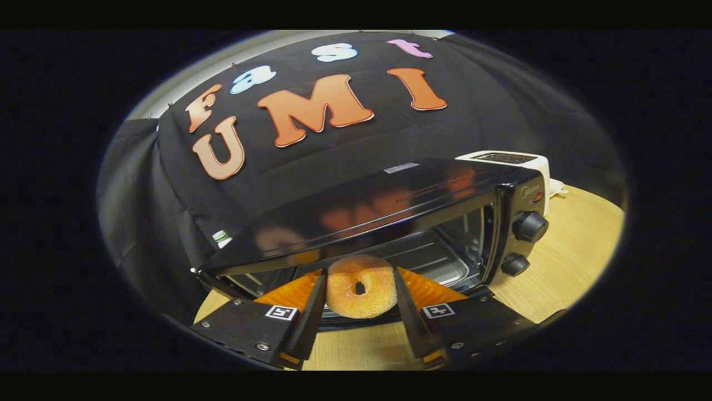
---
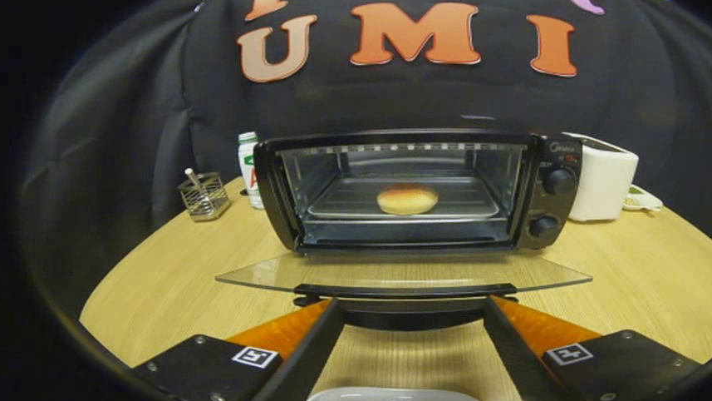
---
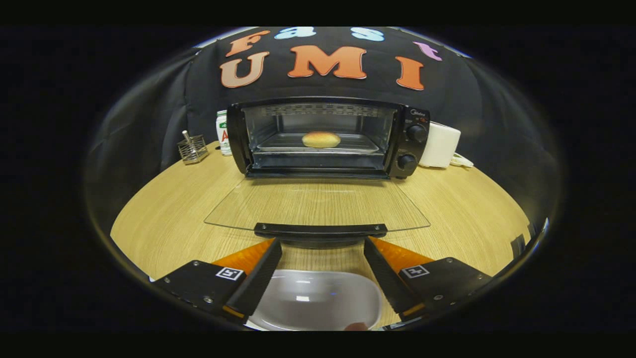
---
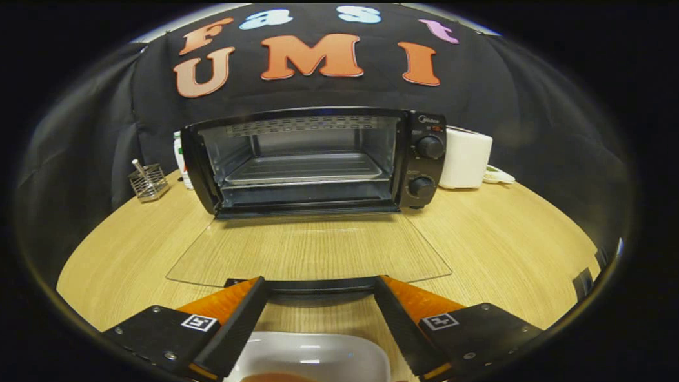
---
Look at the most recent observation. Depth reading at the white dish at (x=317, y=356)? approximately 114 mm
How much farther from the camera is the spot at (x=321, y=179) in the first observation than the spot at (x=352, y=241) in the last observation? 381 mm
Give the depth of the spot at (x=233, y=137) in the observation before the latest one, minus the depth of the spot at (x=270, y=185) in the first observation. -399 mm
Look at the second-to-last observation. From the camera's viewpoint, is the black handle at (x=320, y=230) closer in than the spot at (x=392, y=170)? yep
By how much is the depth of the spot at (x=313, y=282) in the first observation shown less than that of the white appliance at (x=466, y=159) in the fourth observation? 252 mm
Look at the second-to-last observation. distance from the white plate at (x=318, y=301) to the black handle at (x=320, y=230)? approximately 92 mm
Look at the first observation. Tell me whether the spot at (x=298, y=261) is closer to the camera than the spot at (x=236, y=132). yep
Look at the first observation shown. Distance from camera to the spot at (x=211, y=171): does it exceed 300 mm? yep
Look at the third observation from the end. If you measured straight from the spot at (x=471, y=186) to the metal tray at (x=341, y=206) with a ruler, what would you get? approximately 191 mm
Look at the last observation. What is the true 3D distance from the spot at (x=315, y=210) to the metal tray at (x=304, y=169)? approximately 84 mm
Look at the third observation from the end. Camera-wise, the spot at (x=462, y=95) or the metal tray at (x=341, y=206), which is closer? the metal tray at (x=341, y=206)
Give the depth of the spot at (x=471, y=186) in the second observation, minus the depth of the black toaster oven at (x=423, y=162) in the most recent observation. 99 mm
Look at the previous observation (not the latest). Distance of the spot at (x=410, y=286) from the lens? approximately 54 mm
